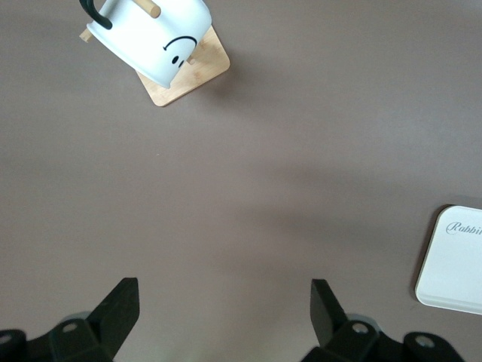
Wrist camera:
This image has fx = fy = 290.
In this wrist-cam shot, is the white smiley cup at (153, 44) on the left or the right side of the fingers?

left

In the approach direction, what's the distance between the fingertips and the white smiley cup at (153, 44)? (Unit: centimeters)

approximately 11.9 cm

